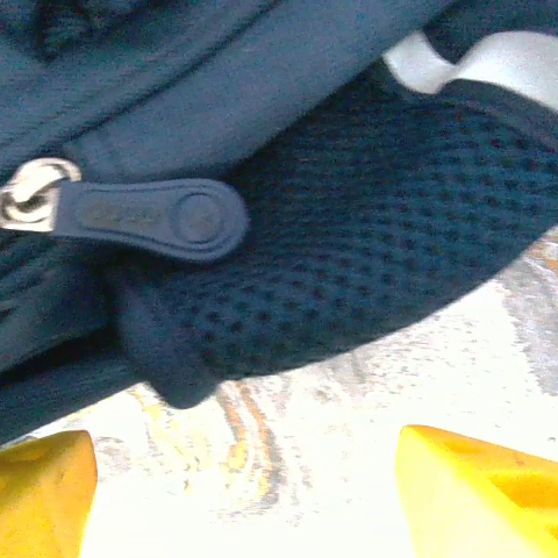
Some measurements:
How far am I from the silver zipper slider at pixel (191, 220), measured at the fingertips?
~51 mm
